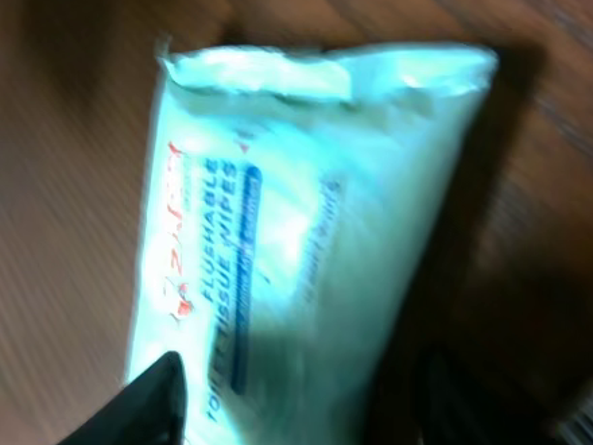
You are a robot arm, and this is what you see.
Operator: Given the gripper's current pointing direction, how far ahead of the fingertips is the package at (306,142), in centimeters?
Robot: 0.7
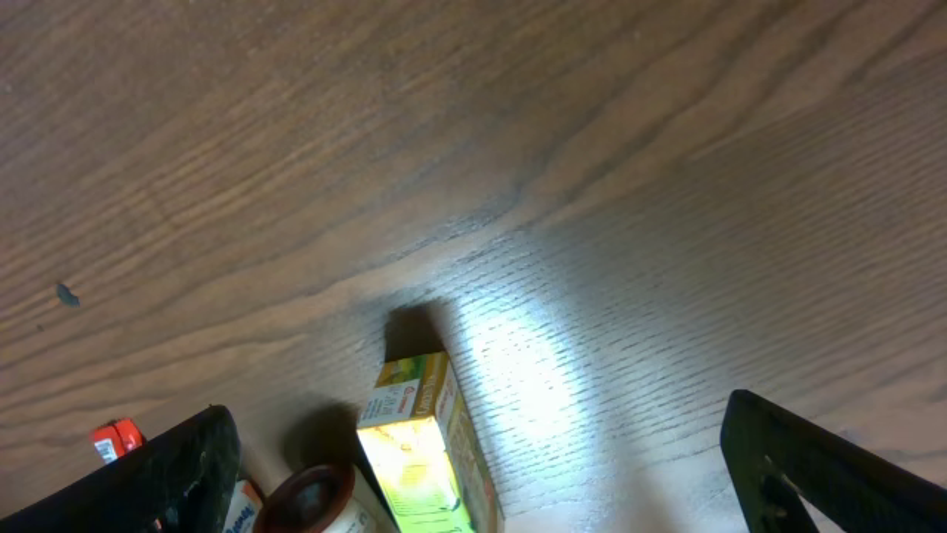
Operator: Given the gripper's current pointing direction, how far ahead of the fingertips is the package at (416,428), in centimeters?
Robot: 9.3
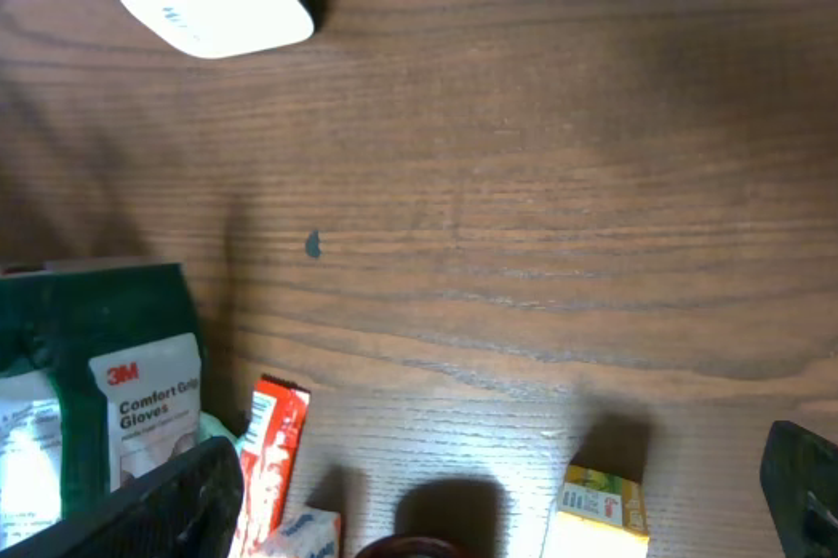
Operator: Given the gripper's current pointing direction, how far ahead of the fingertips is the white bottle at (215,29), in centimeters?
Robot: 24.1
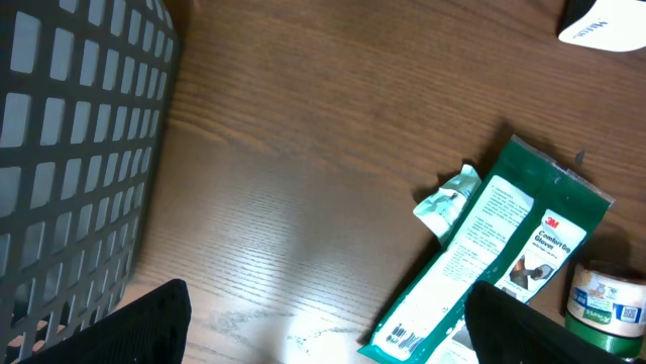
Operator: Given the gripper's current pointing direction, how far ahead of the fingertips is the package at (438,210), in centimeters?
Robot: 23.6
